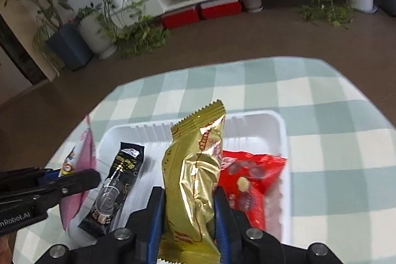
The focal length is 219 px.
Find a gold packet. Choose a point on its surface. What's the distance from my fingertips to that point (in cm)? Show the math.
Where the fingertips would meet: pixel (188, 197), depth ≈ 12.9 cm
Gold packet: pixel (193, 175), depth ≈ 10.4 cm
Forward = object depth - fingertip depth = 10.4 - 12.9 = -2.5 cm
Right of the fingertips ≈ 0.2 cm
Down from the fingertips ≈ -1.8 cm
Straight-line distance = √(forward² + right² + down²) = √((-2.5)² + 0.2² + (-1.8)²) = 3.1 cm
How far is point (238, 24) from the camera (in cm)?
153.0
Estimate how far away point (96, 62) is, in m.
2.12
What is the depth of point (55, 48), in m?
1.97
